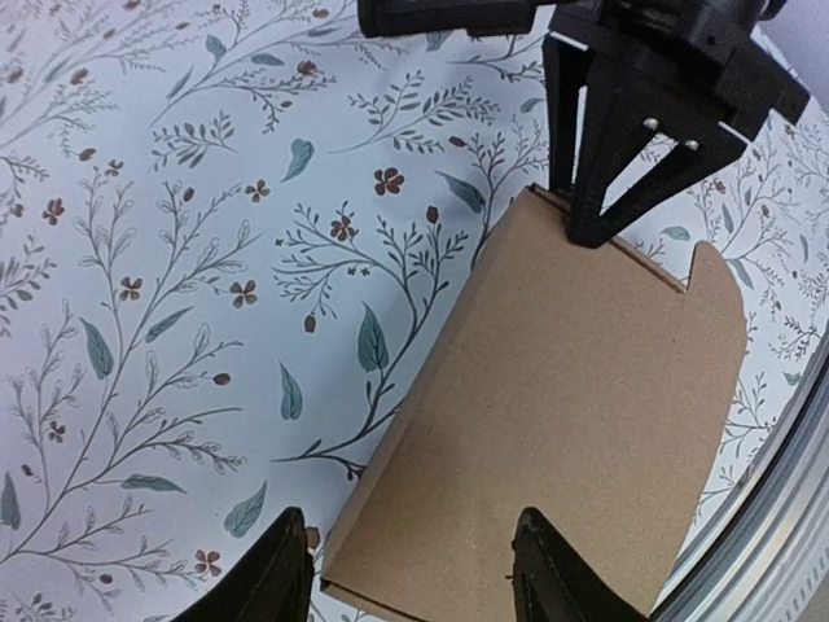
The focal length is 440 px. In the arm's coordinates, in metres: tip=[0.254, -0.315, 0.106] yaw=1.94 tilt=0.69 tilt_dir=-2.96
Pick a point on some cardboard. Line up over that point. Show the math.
Cardboard: at (571, 394)
Where the gripper would land: (390, 492)
Error right in the picture ≈ 0.069 m
Error up in the picture ≈ 0.033 m
Picture right, in the arm's axes = (cos(yaw), sin(yaw)) = (cos(1.94), sin(1.94)) = (-0.361, 0.933)
Picture up, in the arm's axes = (-sin(yaw), cos(yaw)) = (-0.933, -0.361)
Move = error right × picture right + error up × picture up = 0.069 × (-0.361, 0.933) + 0.033 × (-0.933, -0.361) = (-0.056, 0.052) m
Target = tip + move = (0.254, -0.315) + (-0.056, 0.052) = (0.198, -0.263) m
Distance to move = √((-0.056)² + 0.052²) = 0.076 m
Lined up before moving (within 0.02 m)? 0.076 ≥ 0.02, so no
